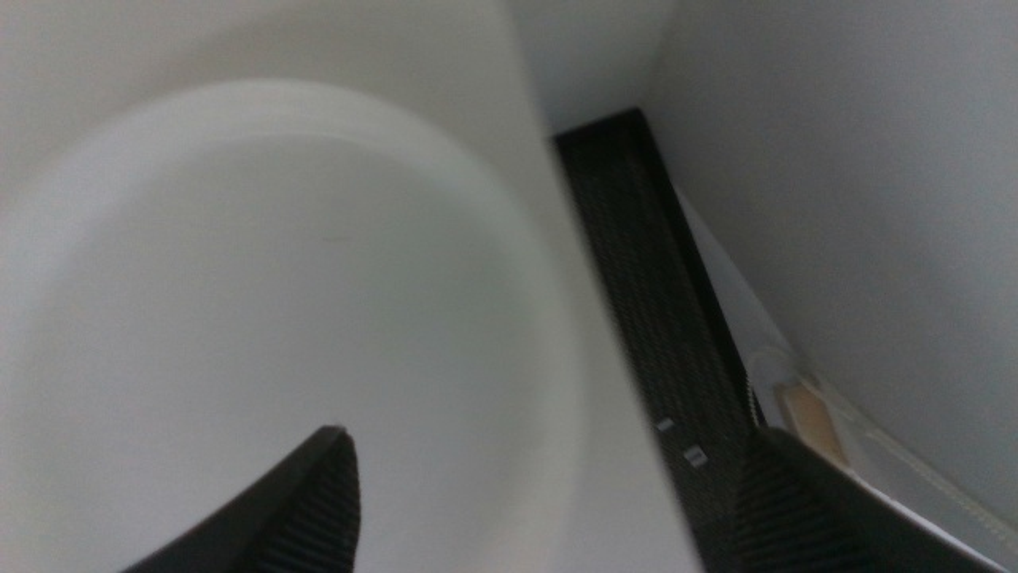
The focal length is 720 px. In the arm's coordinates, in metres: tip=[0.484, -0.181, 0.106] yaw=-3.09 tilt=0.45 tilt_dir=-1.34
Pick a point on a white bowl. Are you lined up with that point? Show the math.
White bowl: pixel (272, 319)
Spot straight below the gripper: (556, 429)
Gap right in the picture ≈ -0.085 m
Gap up in the picture ≈ 0.032 m
Picture right, in the arm's axes = (cos(yaw), sin(yaw)) = (cos(-3.09), sin(-3.09)) = (-0.999, -0.052)
Picture up, in the arm's axes = (-sin(yaw), cos(yaw)) = (0.052, -0.999)
Move = gap right × picture right + gap up × picture up = -0.085 × (-0.999, -0.052) + 0.032 × (0.052, -0.999) = (0.087, -0.028) m
New position = tip + move = (0.484, -0.181) + (0.087, -0.028) = (0.571, -0.209) m
Distance to move = √(0.087² + (-0.028)²) = 0.091 m
Lined up (within 0.02 m)? 0.091 ≥ 0.02, so no
